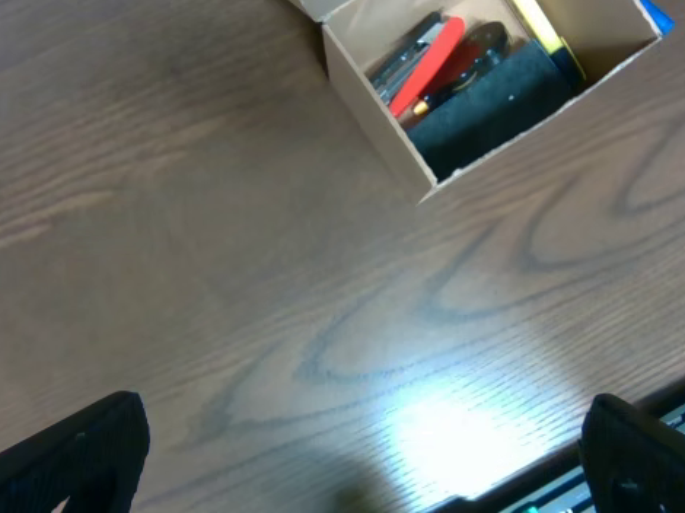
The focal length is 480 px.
Which horizontal direction in the frame should the gripper slide to line up with the box at pixel (598,16)? -> right
Direction check: does moving the red marker at pixel (446,41) to the box at pixel (598,16) mean going left or right in the image? -> right
Does moving the gripper forward 700 mm result in the fingertips stopping short of the red marker at pixel (446,41)? -> No.
